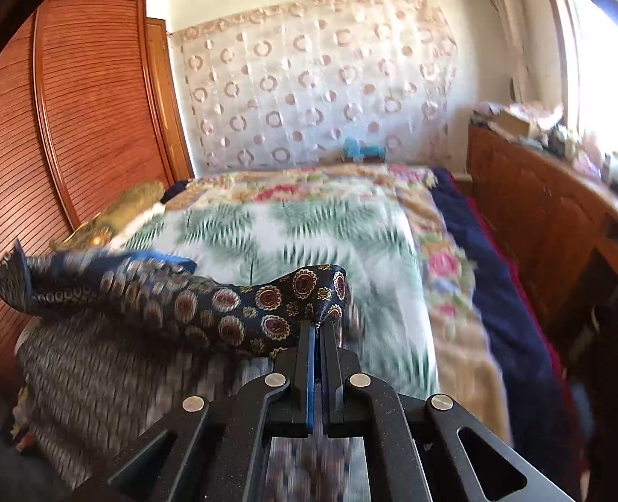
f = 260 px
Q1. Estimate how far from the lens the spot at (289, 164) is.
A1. I'd say 2068 mm.

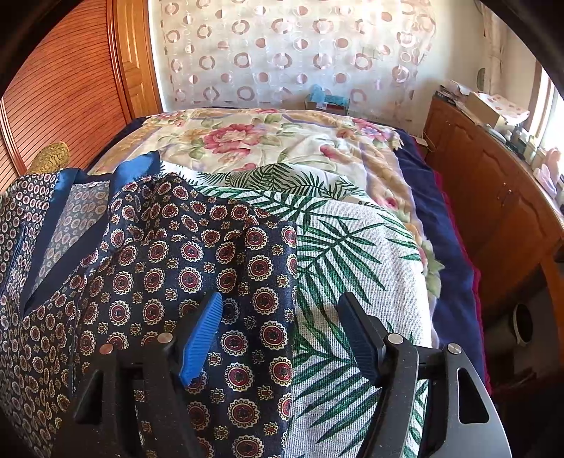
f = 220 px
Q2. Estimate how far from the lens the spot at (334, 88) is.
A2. I'd say 1312 mm.

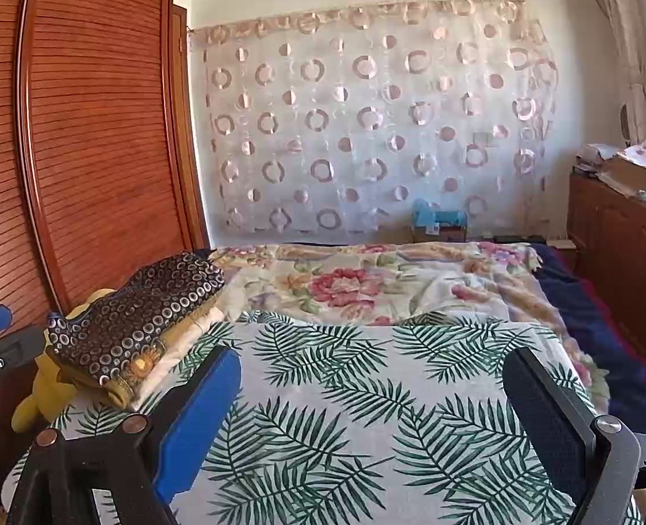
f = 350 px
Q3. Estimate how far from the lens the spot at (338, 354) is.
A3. I'd say 456 mm.

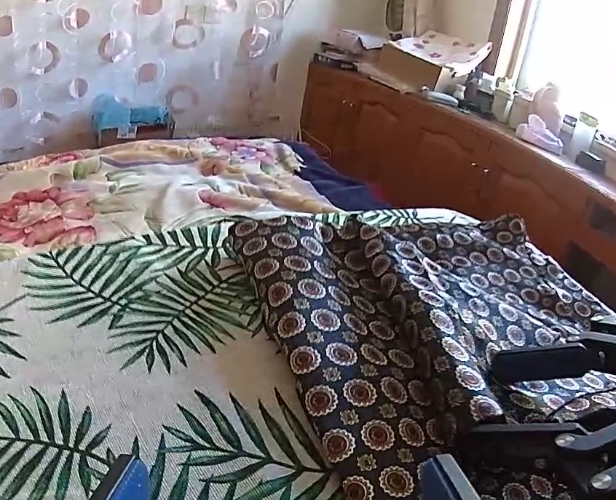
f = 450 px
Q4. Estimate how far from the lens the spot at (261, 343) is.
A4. I'd say 232 mm.

